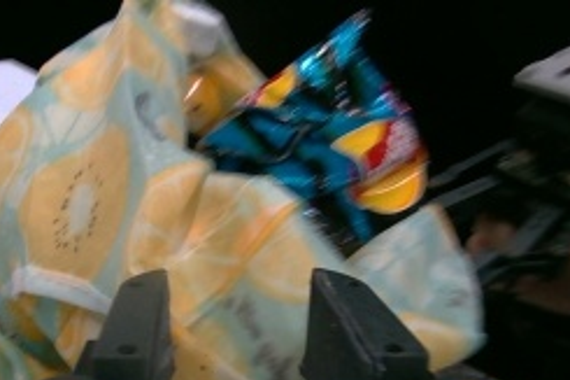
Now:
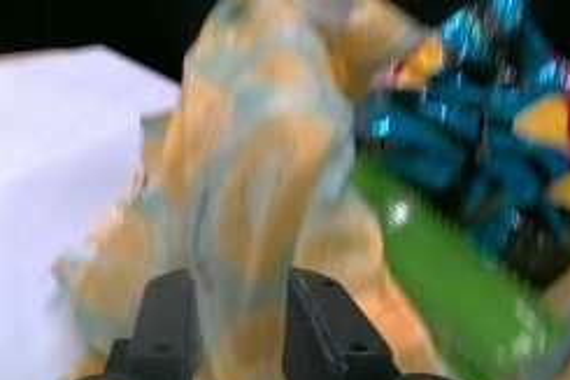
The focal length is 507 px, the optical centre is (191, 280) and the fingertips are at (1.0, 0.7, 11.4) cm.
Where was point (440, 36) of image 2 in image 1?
[297, 68]
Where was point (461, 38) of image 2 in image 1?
[312, 71]
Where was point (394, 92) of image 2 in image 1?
[248, 110]
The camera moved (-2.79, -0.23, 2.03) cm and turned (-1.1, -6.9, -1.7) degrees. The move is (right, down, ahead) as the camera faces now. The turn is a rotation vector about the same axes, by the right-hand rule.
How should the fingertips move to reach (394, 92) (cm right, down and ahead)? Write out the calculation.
In image 1: (248, 110)
Lens distortion: small
With the camera's turn undone = (248, 110) rotated by (1.1, 6.9, 1.7) degrees = (317, 98)
Parallax in x = 317 - 394 = -77 px
Pixels from centre = 317 - 191 = 126 px
Depth = (focal length × move right - pixels from centre × move ahead) / parallax = (507 × (-2.79) - 126 × 2.03) / (-77) = (-1414.53 - 255.78) / (-77) = -1670.31 / (-77) = 21.7 cm
Right of the camera = (x - centre x) × depth / focal length = (394 - 191) × 21.7 / 507 = 8.7 cm
Down from the camera = (y - centre y) × depth / focal length = (92 - 280) × 21.7 / 507 = -8.0 cm
From the fingertips = (right, down, depth) - fingertips = (8.7, -8.0, 21.7) - (1.0, 0.7, 11.4) = (7.7, -8.7, 10.3) cm
Is that point where the fingertips would close? no
